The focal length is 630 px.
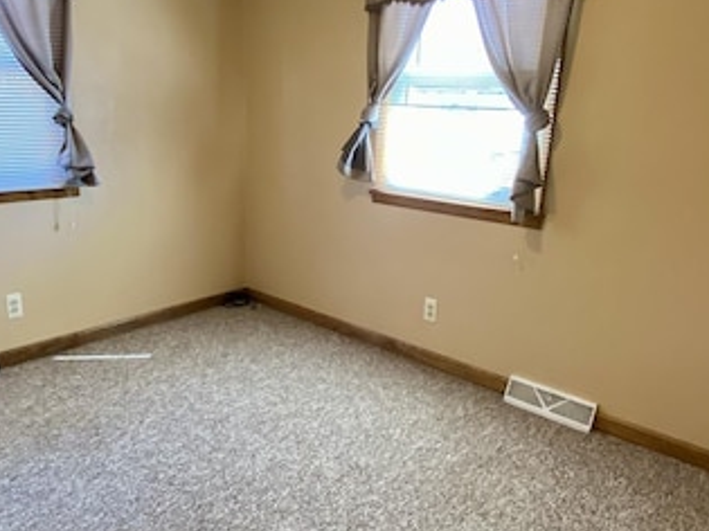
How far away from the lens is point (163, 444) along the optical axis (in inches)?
98.6

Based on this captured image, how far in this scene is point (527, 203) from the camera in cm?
274

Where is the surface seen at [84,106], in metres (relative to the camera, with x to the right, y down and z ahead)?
(-1.39, -0.81, 3.16)

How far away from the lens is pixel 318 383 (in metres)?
3.08

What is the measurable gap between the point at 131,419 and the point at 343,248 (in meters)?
1.49

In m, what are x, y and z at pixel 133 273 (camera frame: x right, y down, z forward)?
(-1.28, 0.04, 3.59)

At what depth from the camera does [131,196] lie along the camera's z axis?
3.48m

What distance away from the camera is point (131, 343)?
11.4ft

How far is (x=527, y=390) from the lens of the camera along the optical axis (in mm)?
2947

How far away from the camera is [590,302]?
8.86ft

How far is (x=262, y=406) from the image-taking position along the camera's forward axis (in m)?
2.84

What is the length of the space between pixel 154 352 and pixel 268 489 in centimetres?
140

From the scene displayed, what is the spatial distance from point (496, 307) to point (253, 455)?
132 cm

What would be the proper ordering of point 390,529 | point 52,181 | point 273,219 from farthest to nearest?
point 273,219 → point 52,181 → point 390,529

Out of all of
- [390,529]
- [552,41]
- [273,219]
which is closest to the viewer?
[390,529]

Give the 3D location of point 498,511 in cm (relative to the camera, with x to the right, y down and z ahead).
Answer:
(49, 85, 220)

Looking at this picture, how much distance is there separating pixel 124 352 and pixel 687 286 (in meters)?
2.69

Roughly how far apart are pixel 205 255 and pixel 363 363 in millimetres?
1304

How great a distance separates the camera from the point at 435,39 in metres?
3.01

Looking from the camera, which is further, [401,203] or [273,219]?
[273,219]

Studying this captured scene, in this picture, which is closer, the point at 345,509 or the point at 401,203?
the point at 345,509

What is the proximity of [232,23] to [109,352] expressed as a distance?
2056 mm

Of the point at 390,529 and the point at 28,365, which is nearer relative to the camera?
the point at 390,529
